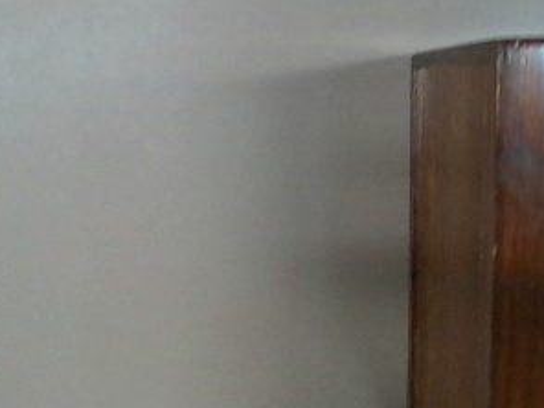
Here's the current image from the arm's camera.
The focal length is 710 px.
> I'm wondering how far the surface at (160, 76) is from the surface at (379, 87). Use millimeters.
181 mm
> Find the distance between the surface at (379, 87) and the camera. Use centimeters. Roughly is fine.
59 cm
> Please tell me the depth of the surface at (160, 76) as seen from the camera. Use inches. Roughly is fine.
23 in
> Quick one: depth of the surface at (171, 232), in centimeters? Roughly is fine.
61 cm
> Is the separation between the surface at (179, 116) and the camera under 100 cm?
Yep
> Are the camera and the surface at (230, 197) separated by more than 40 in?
Nope
